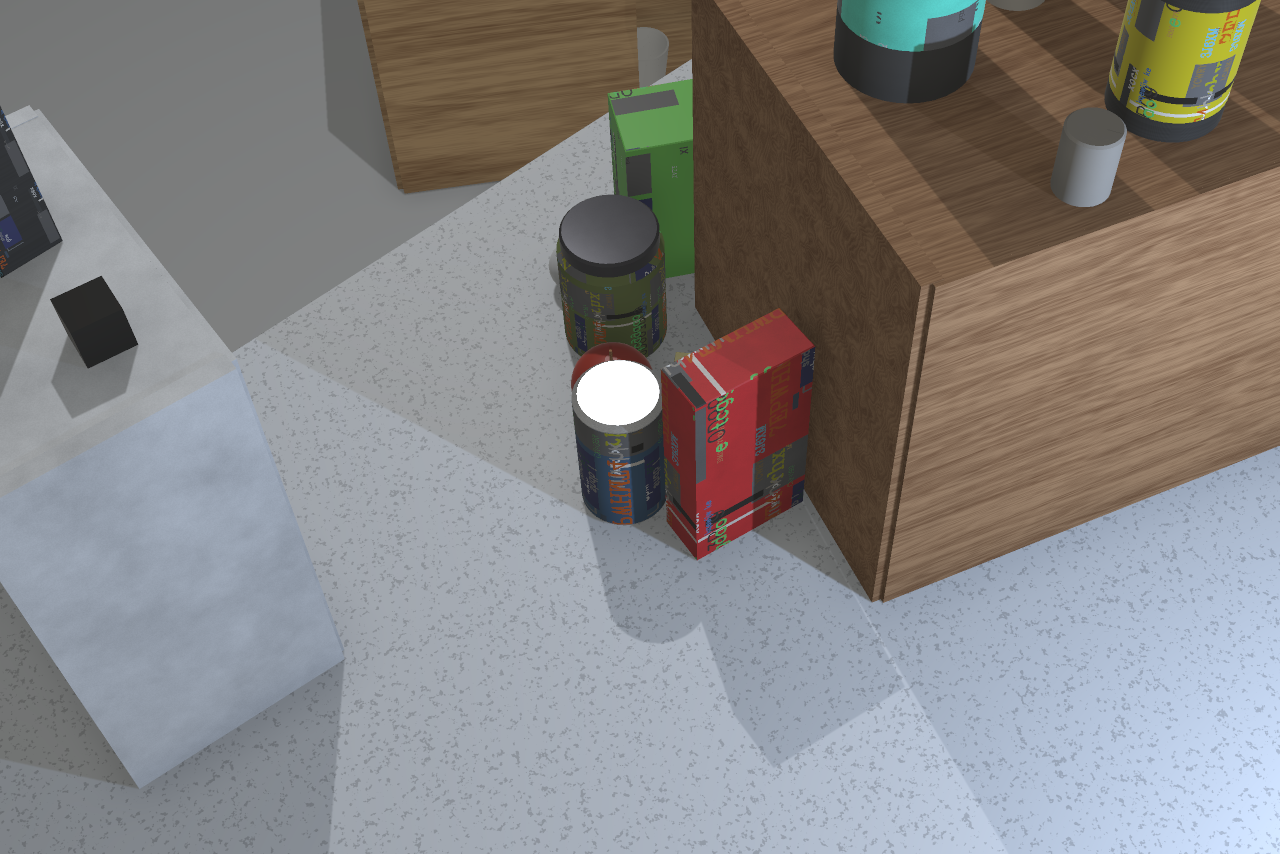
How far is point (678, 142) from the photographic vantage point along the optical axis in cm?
122.5

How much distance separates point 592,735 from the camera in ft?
3.579

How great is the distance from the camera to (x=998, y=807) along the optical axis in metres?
1.049

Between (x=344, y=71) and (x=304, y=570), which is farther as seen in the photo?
(x=344, y=71)

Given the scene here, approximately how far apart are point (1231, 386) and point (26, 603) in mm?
796

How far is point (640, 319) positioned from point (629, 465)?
0.160 m

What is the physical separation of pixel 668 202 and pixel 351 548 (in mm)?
369

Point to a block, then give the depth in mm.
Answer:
[94,321], 859 mm

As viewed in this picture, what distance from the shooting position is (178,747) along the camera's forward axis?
1.076 metres

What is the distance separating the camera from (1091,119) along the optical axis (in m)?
0.887

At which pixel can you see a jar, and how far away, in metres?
[612,274], 1.199 metres

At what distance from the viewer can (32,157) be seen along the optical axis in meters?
0.984

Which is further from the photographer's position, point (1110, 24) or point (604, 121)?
point (604, 121)

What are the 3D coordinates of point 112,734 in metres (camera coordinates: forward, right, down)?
(1.020, -0.337, 0.197)

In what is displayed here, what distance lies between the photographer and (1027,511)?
1129 mm

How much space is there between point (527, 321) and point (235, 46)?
5.381 ft

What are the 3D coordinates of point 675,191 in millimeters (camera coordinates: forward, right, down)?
(1265, 28, -187)

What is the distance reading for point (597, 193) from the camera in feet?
4.620

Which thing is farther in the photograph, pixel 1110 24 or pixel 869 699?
pixel 869 699
